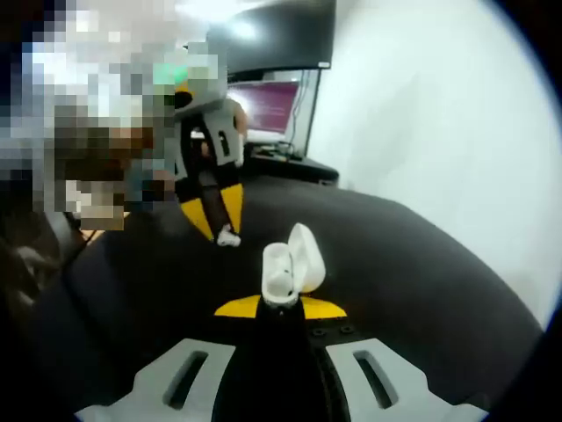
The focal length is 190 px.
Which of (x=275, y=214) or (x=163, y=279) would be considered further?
(x=275, y=214)

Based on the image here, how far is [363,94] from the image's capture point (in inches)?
35.06

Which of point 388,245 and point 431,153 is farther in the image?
point 431,153

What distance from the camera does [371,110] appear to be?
820mm

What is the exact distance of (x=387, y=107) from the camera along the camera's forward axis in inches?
26.55

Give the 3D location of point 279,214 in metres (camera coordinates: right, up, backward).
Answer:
(-0.002, -0.003, -0.290)

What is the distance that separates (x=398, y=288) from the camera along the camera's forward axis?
151 mm

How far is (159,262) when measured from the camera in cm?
13.4

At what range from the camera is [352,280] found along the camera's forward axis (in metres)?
0.16

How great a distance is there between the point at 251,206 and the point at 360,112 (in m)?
1.03

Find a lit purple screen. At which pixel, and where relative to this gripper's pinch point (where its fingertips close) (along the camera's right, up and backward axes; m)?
(268, 103), offset (-0.057, 0.449, -0.458)

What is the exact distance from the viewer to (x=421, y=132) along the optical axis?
48.0 centimetres

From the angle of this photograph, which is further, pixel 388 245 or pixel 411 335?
pixel 388 245

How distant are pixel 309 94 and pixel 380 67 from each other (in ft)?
4.87

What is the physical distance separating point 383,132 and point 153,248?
37.06 inches

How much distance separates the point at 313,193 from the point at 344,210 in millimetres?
117

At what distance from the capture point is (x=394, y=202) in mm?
598

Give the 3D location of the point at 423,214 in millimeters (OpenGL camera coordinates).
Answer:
(467, -4, -478)

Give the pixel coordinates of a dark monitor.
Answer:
[277,35]

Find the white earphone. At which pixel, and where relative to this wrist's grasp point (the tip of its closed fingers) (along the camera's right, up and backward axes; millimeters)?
(227, 237), offset (-63, 31, -46)
